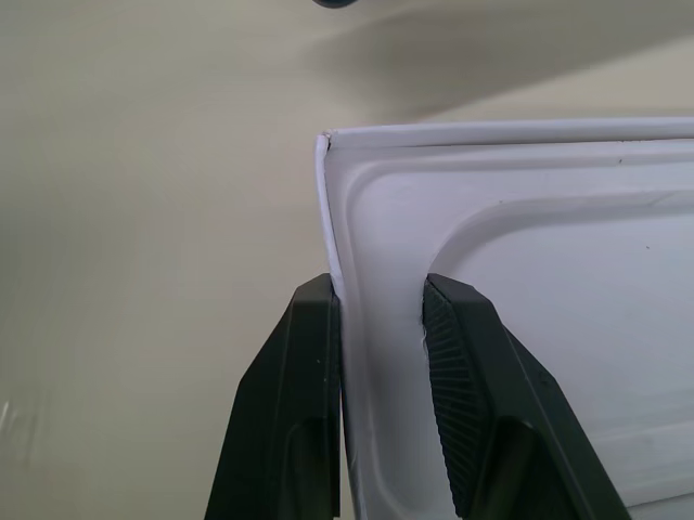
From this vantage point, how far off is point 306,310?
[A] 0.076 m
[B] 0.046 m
A
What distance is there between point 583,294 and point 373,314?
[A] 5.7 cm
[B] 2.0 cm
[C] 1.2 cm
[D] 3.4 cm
A
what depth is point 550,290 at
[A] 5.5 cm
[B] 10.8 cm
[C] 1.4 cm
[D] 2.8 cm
B
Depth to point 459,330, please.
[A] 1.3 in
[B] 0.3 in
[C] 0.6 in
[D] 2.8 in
D
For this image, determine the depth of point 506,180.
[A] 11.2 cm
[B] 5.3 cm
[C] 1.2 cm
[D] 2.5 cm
A
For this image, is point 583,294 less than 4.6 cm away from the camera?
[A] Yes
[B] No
B
